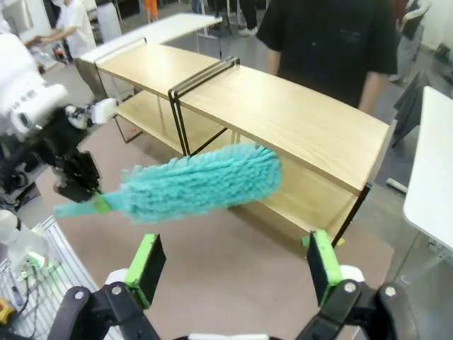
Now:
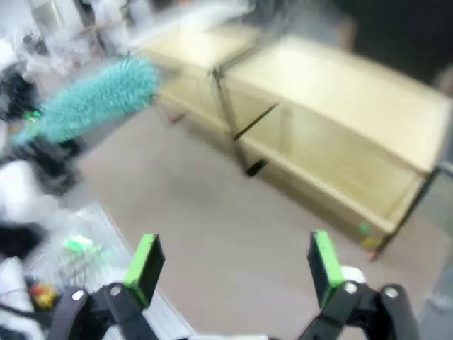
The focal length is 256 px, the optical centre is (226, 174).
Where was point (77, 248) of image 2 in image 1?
[34, 264]
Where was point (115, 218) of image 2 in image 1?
[71, 235]
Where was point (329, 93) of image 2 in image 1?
[274, 121]
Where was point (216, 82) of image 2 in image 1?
[172, 107]
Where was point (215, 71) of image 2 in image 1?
[171, 96]
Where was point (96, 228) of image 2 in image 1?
[52, 244]
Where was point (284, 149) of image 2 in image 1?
hidden
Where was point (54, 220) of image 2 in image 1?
[12, 235]
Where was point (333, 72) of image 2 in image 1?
[279, 101]
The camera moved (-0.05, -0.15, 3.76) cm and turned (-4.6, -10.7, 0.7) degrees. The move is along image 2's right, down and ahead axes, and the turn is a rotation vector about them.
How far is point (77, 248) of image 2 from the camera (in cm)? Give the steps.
In image 1: (34, 264)
Lens distortion: too large to triangulate
Depth ≈ 81.0 cm
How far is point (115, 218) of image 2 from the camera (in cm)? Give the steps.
In image 1: (71, 235)
Lens distortion: too large to triangulate
Depth ≈ 74.3 cm
